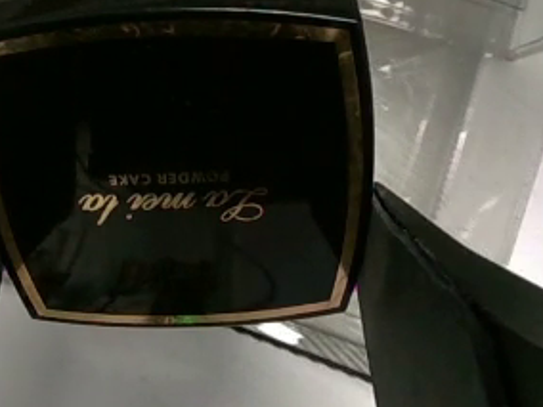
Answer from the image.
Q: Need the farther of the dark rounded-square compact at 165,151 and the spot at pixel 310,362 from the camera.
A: The spot at pixel 310,362 lies farther out.
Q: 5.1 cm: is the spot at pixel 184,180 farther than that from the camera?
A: Yes
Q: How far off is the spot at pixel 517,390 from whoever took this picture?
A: Estimated at 7.7 cm.
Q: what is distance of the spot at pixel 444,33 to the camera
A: 24.9 cm.
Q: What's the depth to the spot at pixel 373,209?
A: Approximately 13.7 cm.
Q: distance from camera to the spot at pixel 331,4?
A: Estimated at 11.7 cm.
